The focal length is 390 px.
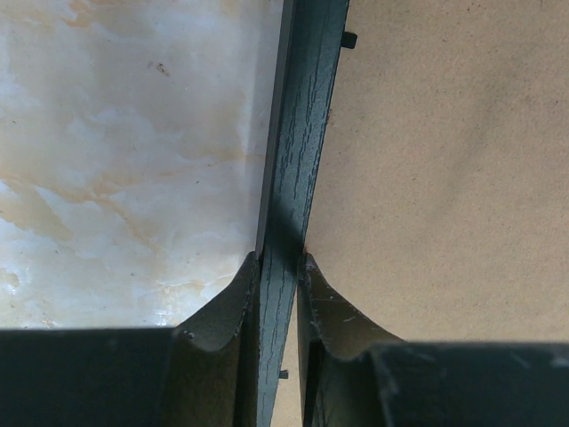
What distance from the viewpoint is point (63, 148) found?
12.2 centimetres

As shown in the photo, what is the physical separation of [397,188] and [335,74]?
51mm

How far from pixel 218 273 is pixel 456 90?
0.112 metres

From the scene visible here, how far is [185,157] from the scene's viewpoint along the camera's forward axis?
5.17 inches

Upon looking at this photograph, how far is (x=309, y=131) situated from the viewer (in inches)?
4.91

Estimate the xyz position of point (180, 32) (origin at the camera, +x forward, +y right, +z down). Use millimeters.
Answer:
(112, -31, -53)

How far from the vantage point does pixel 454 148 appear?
0.140 m

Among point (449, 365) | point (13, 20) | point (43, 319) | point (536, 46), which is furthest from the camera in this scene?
point (43, 319)

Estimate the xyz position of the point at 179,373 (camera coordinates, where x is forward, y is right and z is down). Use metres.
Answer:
(0.035, -0.010, 0.015)

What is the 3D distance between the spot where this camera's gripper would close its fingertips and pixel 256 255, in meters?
0.012

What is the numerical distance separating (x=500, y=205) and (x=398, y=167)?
5.2cm

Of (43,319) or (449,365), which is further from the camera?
(43,319)

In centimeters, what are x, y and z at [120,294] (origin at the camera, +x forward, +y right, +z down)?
(15.5, -6.7, 3.3)

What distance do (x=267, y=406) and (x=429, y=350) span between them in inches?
7.23

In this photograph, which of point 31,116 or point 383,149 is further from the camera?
point 383,149

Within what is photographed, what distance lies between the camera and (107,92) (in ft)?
0.382

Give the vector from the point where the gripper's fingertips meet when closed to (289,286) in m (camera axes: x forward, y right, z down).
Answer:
(0.003, 0.003, 0.010)

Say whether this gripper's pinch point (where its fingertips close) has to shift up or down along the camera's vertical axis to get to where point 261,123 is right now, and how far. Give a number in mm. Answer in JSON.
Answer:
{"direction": "up", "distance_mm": 50}

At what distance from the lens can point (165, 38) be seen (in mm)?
112

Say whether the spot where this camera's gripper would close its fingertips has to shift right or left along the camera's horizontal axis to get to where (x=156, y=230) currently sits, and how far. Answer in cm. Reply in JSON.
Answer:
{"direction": "left", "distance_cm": 4.7}

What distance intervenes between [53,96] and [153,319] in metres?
0.097

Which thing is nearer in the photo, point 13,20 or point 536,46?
point 13,20

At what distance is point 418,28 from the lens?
11.8cm

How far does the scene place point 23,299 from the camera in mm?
147

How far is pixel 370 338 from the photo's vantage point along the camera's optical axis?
0.246 ft

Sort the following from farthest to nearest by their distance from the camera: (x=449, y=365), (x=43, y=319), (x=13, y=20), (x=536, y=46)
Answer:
(x=43, y=319)
(x=536, y=46)
(x=13, y=20)
(x=449, y=365)

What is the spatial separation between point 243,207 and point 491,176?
97 millimetres
